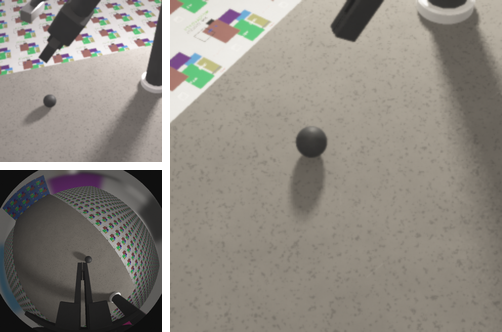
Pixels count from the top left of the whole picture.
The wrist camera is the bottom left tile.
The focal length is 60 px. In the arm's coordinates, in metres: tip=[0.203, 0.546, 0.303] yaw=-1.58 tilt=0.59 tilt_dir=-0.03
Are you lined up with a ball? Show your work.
Ball: pixel (88, 259)
Spot straight below the gripper: (81, 264)
Gap right in the picture ≈ 0.036 m
Gap up in the picture ≈ 0.026 m
Picture right, in the arm's axes = (cos(yaw), sin(yaw)) = (cos(-1.58), sin(-1.58)) = (-0.009, -1.000)
Picture up, in the arm's axes = (-sin(yaw), cos(yaw)) = (1.000, -0.009)
Move = gap right × picture right + gap up × picture up = 0.036 × (-0.009, -1.000) + 0.026 × (1.000, -0.009) = (0.026, -0.036) m
Goal = tip + move = (0.203, 0.546) + (0.026, -0.036) = (0.229, 0.510) m
Length of the move = √(0.026² + (-0.036)²) = 0.044 m
Lined up (within 0.02 m)? 0.044 ≥ 0.02, so no
